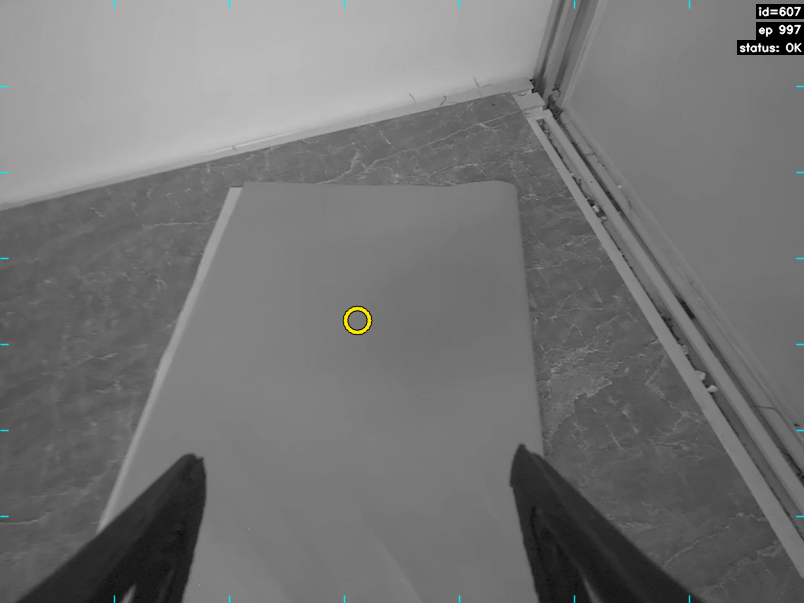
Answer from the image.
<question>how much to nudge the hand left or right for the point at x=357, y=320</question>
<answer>Right 0.2cm.</answer>
